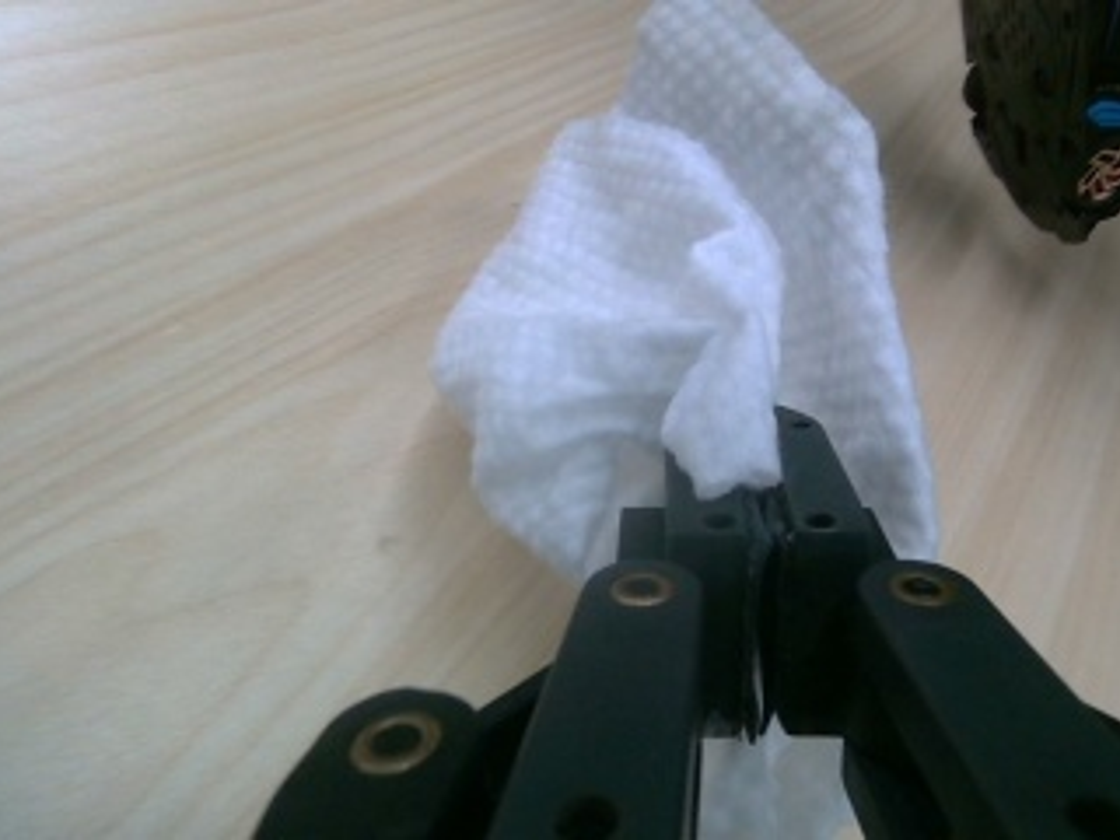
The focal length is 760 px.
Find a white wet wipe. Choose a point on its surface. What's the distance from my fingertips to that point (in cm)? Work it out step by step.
Where the fingertips would meet: at (730, 470), depth: about 11.4 cm
White wet wipe: at (694, 334), depth: about 10.5 cm
Forward = object depth - fingertip depth = 10.5 - 11.4 = -0.9 cm
Right of the fingertips: about -0.6 cm
Down from the fingertips: about -1.9 cm
Straight-line distance = sqrt(forward^2 + right^2 + down^2) = sqrt((-0.9)^2 + (-0.6)^2 + (-1.9)^2) = 2.2 cm
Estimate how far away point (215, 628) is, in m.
0.116
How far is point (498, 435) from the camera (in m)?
0.109
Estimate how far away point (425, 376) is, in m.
0.152
